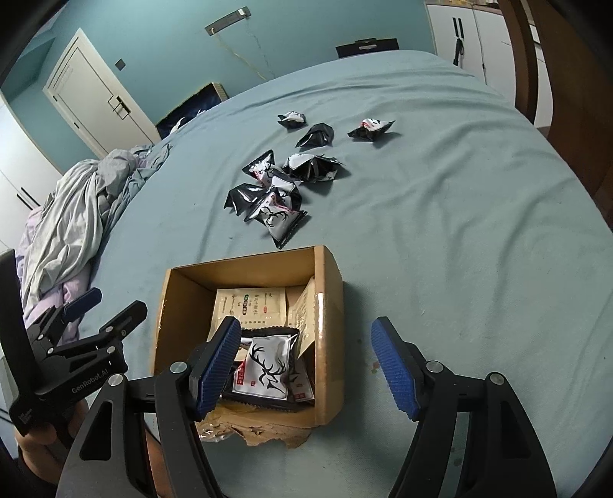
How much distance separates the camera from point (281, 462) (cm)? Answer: 16.5 cm.
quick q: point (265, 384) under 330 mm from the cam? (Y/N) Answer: Y.
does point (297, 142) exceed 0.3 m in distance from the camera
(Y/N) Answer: Y.
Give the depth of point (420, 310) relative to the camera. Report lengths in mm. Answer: 192 mm.
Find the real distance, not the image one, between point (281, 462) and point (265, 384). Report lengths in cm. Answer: 10.4 cm.
